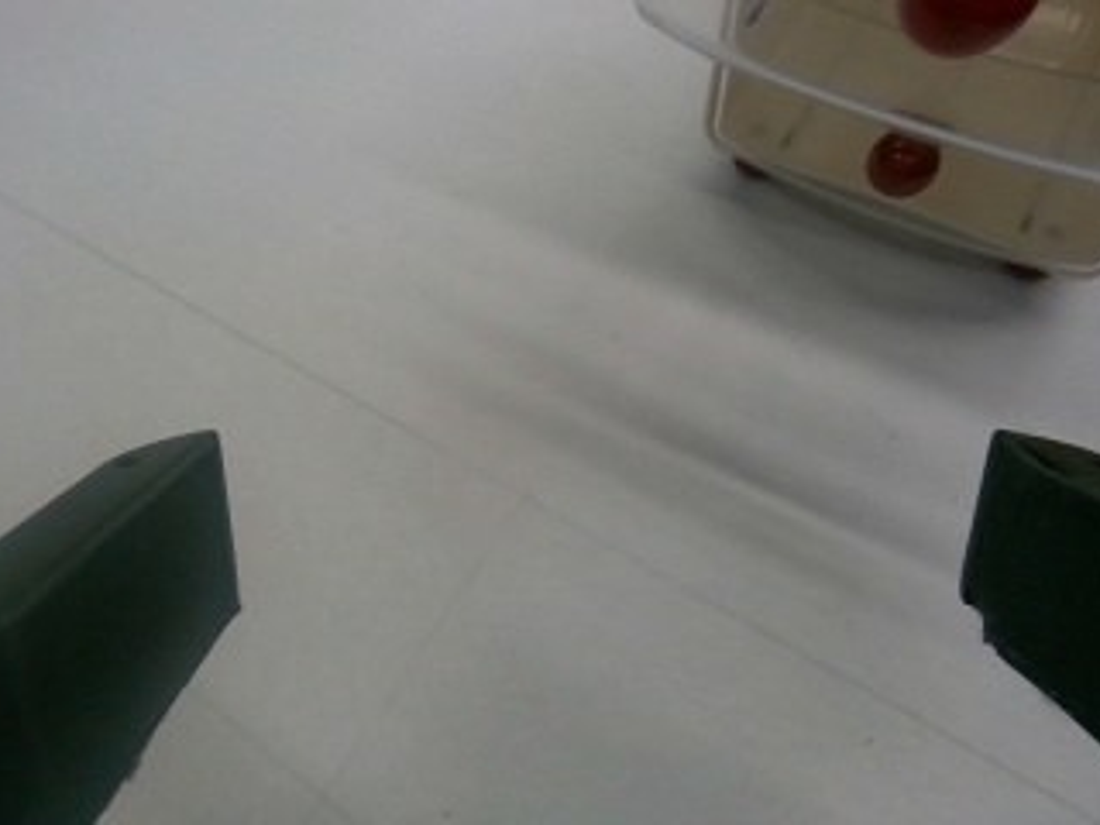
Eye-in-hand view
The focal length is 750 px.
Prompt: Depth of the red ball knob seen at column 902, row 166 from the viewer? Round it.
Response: The camera is separated from the red ball knob seen at column 902, row 166 by 8 in.

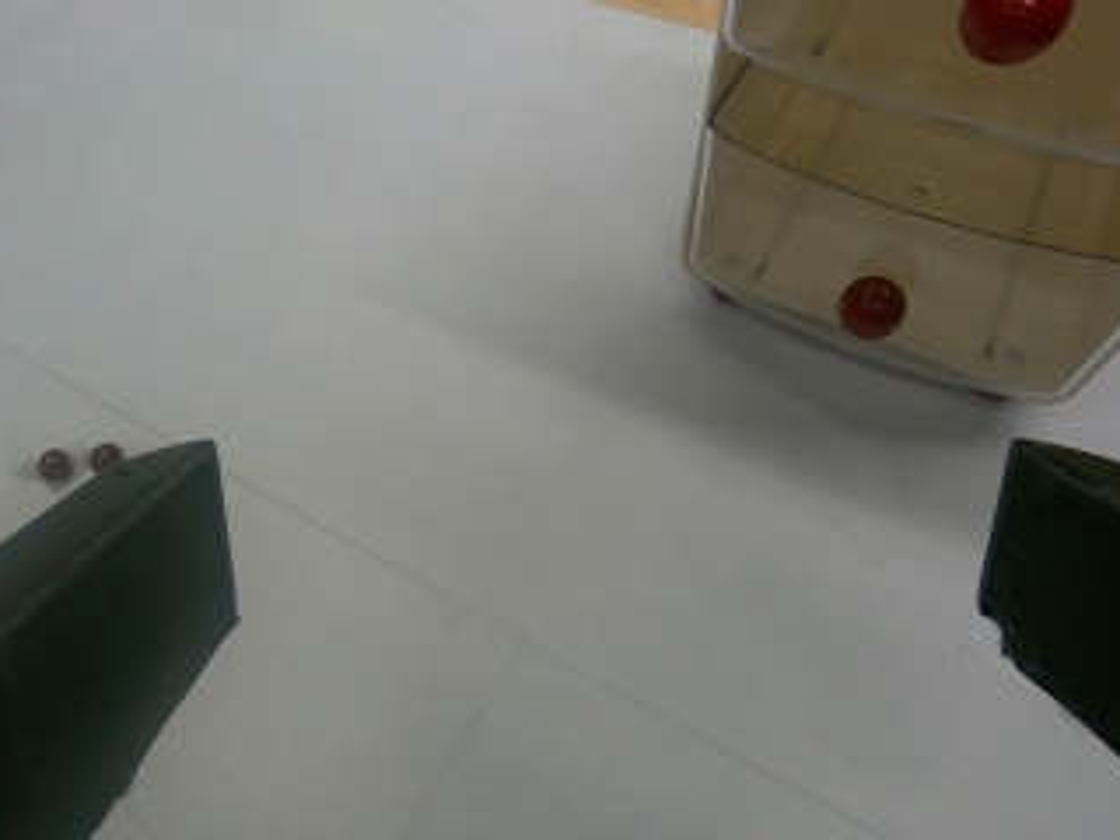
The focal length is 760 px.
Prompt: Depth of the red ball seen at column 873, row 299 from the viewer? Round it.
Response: The camera is separated from the red ball seen at column 873, row 299 by 8 in.

